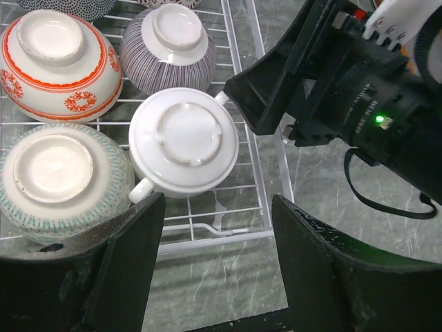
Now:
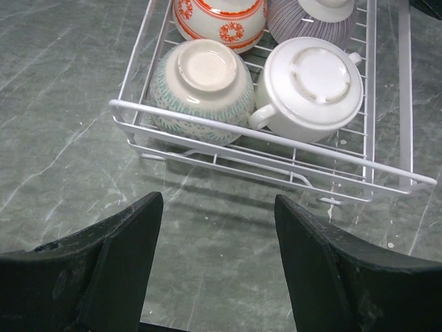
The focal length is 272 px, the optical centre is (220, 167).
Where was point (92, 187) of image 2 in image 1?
out of view
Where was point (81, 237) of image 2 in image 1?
on the gripper
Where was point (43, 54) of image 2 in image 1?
out of view
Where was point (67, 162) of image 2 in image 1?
out of view
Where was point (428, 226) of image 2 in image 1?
[302, 177]
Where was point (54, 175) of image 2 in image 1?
out of view
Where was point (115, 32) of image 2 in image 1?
out of view
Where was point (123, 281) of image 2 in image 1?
on the gripper
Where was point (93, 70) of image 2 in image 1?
out of view
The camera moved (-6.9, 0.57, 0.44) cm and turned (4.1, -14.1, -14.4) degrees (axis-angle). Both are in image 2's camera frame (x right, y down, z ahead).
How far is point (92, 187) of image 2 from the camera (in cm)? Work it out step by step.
Same point in image 1: out of view, so can't triangulate
Depth by eye ≈ 29.8 cm
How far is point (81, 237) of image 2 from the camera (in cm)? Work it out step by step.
Same point in image 1: it moves with the camera, so can't triangulate
Depth by eye ≈ 8.7 cm
